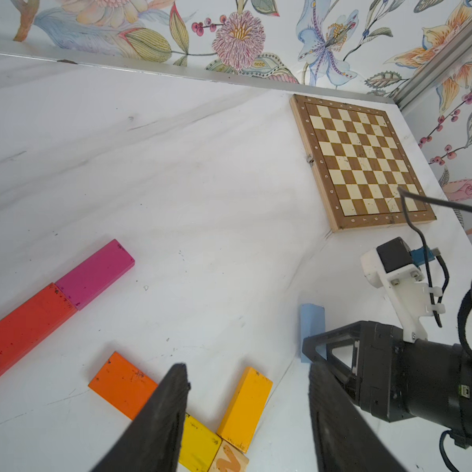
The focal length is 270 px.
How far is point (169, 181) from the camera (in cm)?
32.0
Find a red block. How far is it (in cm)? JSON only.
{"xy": [17, 333], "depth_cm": 20.3}
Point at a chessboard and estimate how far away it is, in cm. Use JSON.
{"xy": [361, 166], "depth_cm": 45.8}
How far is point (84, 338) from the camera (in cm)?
23.1
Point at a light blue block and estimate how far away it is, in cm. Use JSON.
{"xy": [311, 312], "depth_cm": 31.0}
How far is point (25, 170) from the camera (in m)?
0.26
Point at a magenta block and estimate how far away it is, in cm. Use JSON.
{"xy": [91, 277], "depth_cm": 23.7}
